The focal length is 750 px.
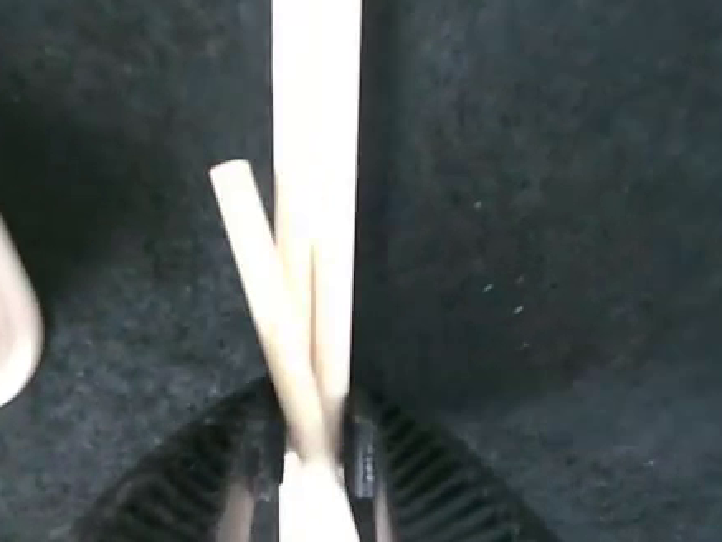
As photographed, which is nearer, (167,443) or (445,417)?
(167,443)

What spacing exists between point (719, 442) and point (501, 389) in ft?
0.125

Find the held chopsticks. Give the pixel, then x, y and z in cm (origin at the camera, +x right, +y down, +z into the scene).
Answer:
(318, 85), at (-0.6, -2.6, 10.8)

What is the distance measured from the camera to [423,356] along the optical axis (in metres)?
0.126

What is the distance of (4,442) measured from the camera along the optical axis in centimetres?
13.6

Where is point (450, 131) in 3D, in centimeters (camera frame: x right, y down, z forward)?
(1.3, -2.0, 11.1)

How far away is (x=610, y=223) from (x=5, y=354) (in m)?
0.100

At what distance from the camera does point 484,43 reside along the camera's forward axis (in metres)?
0.107

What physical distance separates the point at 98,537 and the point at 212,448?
0.069 feet

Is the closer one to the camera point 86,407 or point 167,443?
point 167,443

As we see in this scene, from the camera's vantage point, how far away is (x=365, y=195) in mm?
116

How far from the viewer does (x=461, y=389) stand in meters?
0.128

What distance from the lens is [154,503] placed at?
9.6cm

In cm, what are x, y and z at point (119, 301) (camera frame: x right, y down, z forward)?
(-4.0, 0.5, 12.5)

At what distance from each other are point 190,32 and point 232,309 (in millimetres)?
43

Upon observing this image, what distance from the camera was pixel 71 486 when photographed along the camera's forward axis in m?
0.139

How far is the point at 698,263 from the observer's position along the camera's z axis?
0.383ft
